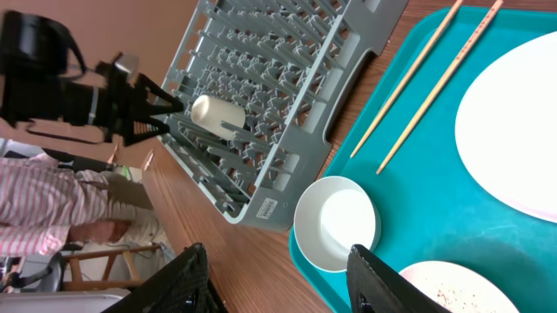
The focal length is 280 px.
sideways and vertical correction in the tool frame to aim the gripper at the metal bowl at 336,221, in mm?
right 85, down 183
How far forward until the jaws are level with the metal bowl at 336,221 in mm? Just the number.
257
